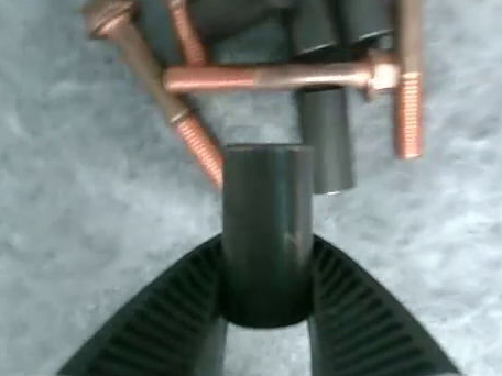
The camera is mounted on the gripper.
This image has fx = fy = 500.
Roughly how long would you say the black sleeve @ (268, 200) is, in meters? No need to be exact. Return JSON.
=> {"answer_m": 0.04}
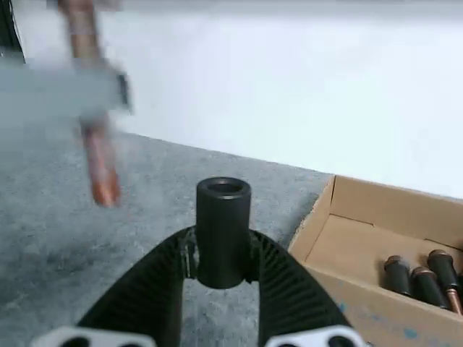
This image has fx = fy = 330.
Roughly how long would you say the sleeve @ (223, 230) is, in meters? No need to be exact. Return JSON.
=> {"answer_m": 0.04}
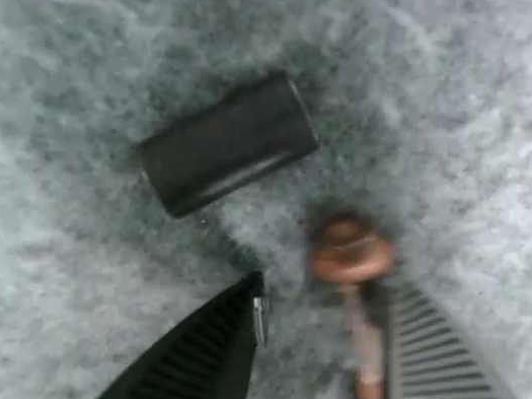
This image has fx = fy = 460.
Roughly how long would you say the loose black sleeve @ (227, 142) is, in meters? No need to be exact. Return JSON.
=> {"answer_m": 0.03}
